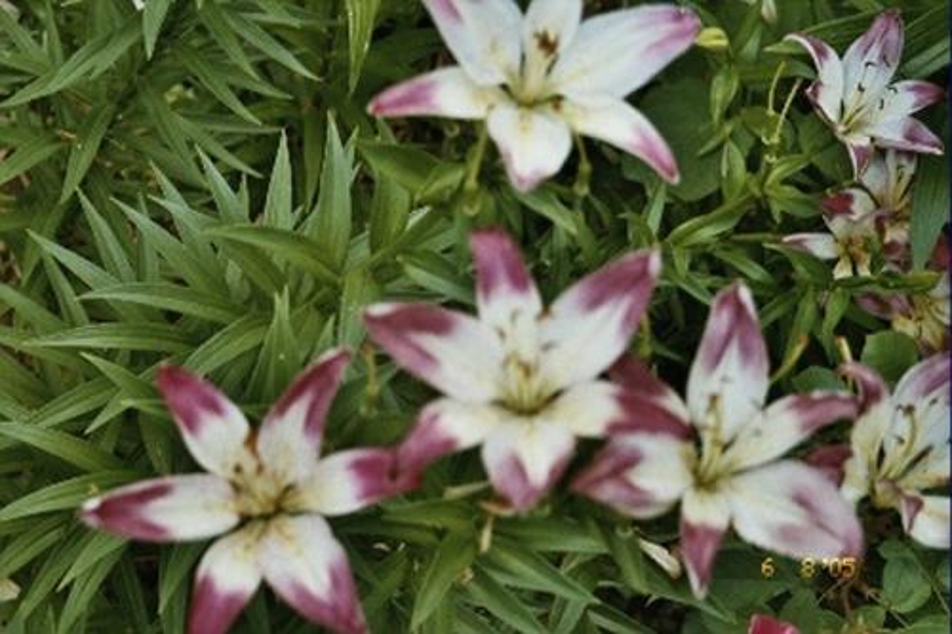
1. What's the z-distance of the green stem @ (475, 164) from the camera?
1.27 meters
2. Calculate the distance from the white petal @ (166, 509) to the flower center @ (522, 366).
0.18 meters
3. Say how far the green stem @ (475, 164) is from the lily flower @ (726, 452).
0.19 meters
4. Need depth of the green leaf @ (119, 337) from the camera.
1.52 meters
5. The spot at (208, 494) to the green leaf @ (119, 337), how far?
0.28 meters
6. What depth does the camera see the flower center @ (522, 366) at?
1.24 meters
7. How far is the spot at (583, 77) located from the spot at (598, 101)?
0.02 meters
